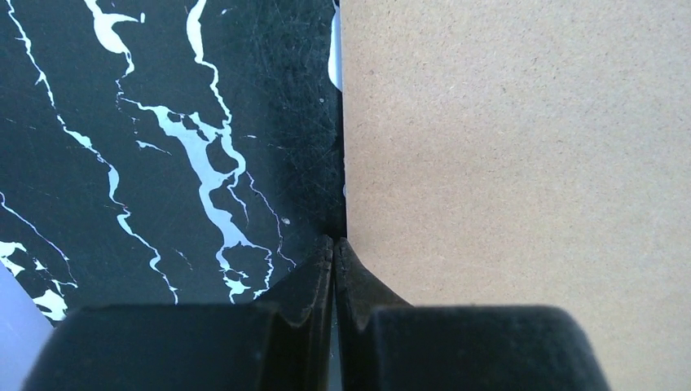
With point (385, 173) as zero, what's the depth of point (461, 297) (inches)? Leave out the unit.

1.4

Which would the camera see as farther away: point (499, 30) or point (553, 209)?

point (553, 209)

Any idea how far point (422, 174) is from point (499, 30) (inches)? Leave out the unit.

2.0

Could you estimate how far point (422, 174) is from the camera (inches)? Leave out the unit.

5.1

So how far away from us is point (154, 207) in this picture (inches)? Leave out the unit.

5.3

